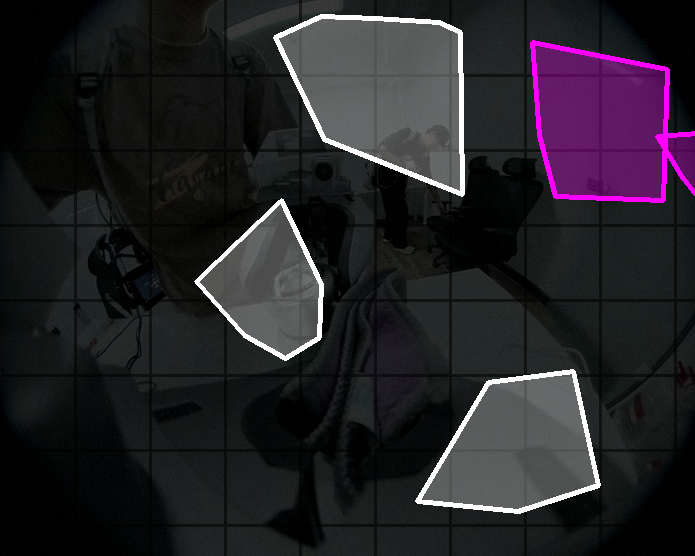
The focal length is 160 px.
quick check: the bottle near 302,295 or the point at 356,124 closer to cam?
The bottle near 302,295.

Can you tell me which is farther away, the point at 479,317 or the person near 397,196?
The person near 397,196.

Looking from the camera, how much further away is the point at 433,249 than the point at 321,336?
200.2 centimetres.

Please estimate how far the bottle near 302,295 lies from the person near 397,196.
199.1 centimetres.

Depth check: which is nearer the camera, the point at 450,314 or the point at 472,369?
The point at 472,369.

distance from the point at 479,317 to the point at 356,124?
346.8 centimetres.

